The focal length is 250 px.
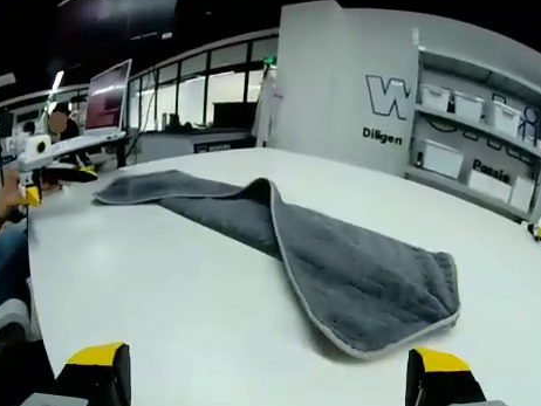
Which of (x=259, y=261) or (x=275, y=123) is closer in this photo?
(x=259, y=261)

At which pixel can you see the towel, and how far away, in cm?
[343, 263], 26.6 cm

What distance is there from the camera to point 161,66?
4942 millimetres

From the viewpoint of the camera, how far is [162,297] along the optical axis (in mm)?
213

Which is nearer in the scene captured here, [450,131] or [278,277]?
[278,277]

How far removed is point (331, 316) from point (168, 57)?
5983 millimetres

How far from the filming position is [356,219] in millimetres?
453

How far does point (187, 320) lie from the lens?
0.190 metres

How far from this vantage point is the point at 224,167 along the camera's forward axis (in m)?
0.798

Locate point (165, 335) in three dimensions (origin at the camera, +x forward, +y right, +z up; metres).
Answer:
(0.169, -0.087, -0.107)

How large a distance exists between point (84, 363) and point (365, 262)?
275mm

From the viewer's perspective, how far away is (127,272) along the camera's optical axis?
0.797ft

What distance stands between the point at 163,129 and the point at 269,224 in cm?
305.7

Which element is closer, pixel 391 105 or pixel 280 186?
pixel 280 186

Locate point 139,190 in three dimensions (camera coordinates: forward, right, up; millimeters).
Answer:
(484, -281, 35)

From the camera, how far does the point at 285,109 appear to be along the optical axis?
2.903 meters

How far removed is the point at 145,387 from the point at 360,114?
2.905 meters

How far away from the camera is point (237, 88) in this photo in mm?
4083
